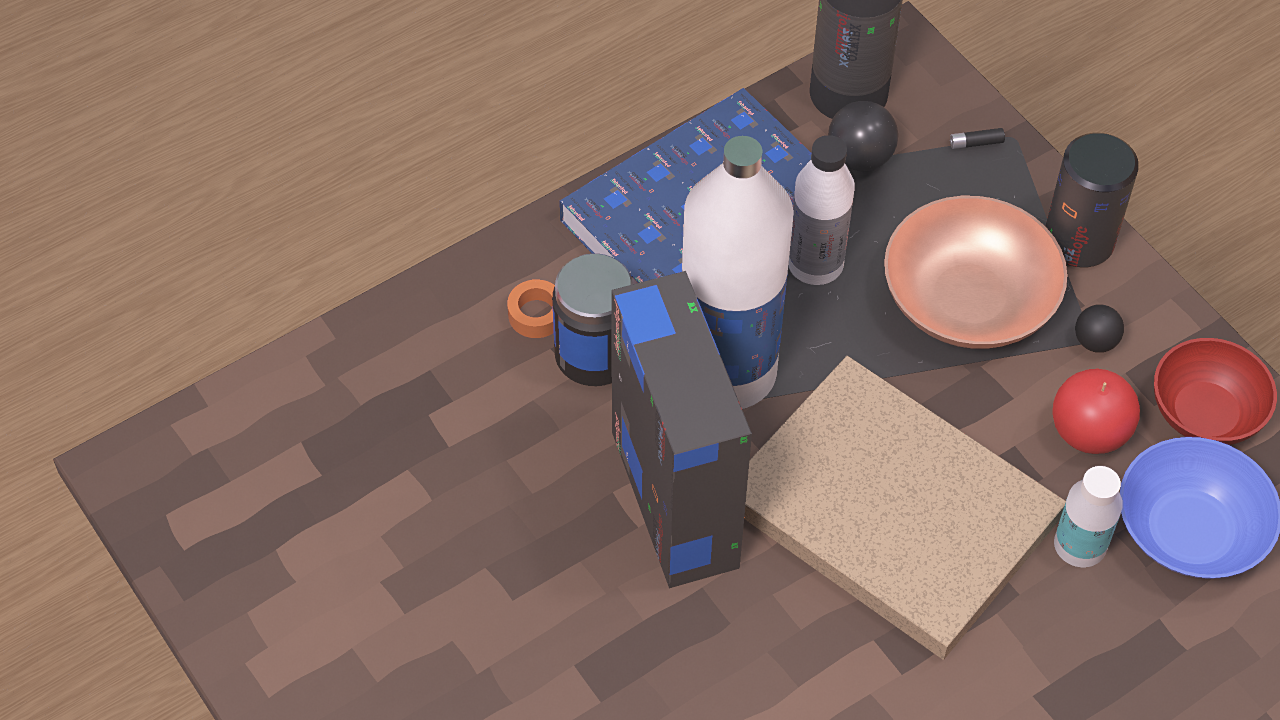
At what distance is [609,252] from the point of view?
2090 millimetres

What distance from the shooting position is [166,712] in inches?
111.34

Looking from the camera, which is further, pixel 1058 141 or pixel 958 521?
pixel 1058 141

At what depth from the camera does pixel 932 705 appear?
188.4 cm

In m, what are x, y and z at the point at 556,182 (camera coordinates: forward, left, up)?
(3.277, 0.118, 0.251)

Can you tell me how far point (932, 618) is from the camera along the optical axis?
1.897 meters

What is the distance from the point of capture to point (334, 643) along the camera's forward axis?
75.20 inches

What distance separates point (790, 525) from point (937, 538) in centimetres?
12.3

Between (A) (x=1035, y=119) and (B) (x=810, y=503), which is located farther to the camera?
(A) (x=1035, y=119)

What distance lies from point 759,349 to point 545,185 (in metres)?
1.350

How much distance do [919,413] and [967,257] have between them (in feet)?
0.630

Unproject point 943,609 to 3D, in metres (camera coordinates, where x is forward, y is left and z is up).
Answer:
(1.902, -0.249, -0.205)

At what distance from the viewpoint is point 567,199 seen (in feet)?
6.963

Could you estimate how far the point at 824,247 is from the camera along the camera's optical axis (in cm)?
206.2

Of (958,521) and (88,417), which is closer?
(958,521)

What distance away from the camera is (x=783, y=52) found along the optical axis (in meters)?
3.412

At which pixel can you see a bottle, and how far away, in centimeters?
(1089, 518), 189.1 centimeters

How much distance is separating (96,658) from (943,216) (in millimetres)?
1309
